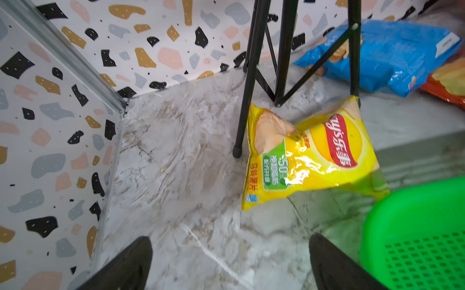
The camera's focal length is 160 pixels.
Does the bright green perforated plastic basket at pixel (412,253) lie left or right of the jaws?
Right.
From the wrist camera view, how far is the yellow chip bag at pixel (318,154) from the fingertips? Roughly is fine.
0.16 m.
After going 0.04 m forward, am I still short of the bright green perforated plastic basket? Yes or no?
Yes.
